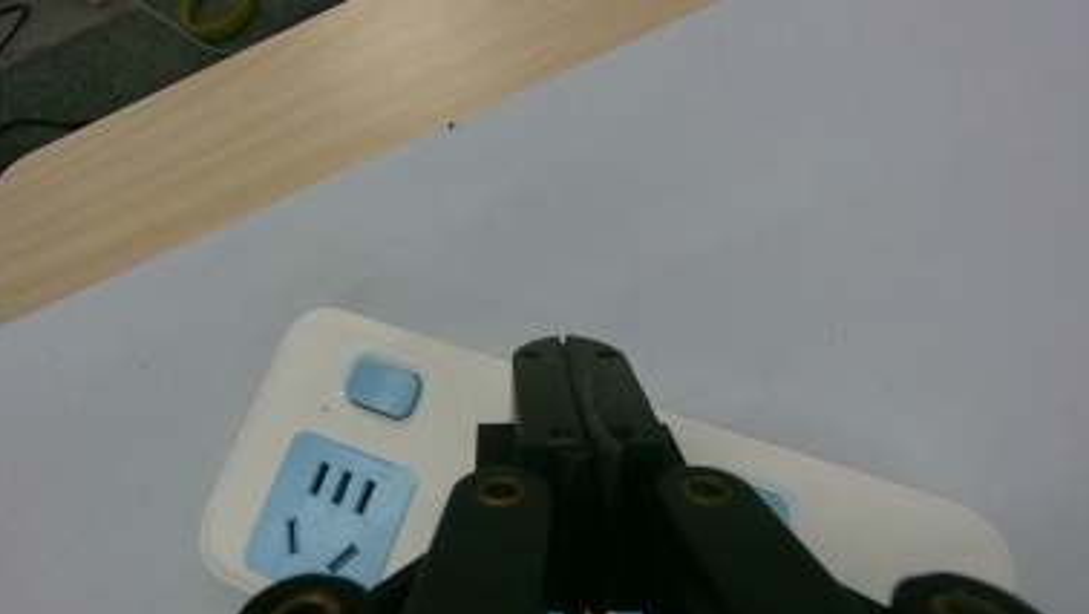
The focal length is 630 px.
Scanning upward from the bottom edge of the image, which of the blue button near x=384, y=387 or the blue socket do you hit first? The blue socket.
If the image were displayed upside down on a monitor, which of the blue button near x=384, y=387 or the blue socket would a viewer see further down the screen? The blue button.
